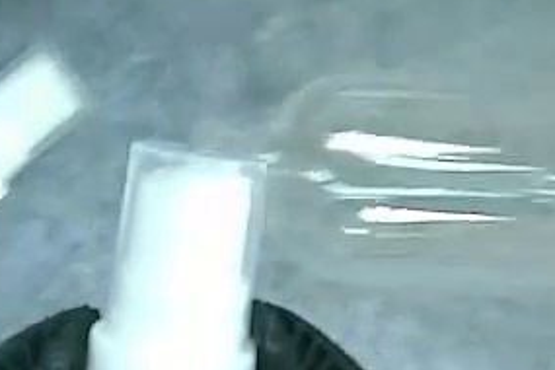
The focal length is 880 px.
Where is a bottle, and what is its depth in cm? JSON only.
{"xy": [532, 176], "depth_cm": 18.6}
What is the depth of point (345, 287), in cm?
18.6
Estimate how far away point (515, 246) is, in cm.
18.6
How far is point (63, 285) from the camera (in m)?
0.184
